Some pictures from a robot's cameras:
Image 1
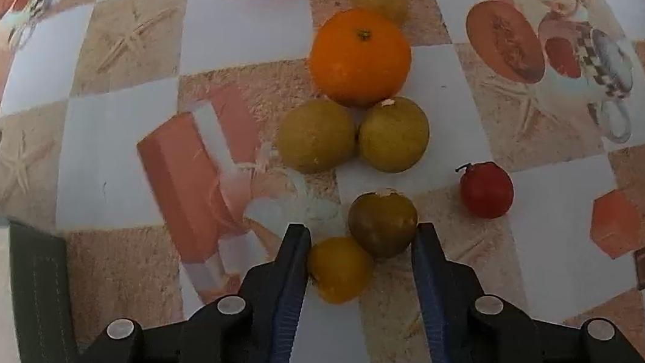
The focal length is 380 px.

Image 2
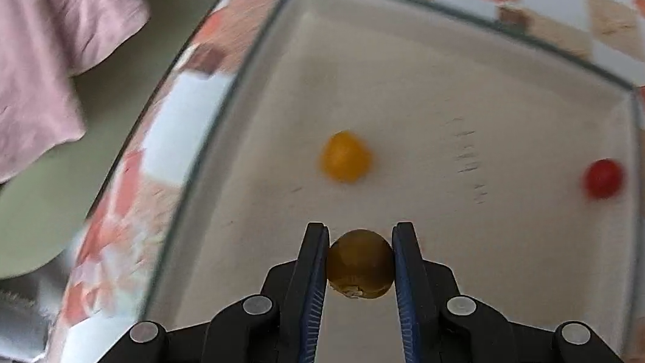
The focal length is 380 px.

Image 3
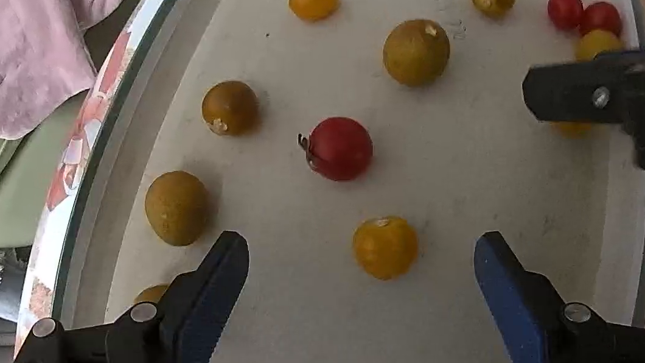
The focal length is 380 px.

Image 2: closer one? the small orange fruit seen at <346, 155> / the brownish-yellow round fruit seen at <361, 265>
the brownish-yellow round fruit
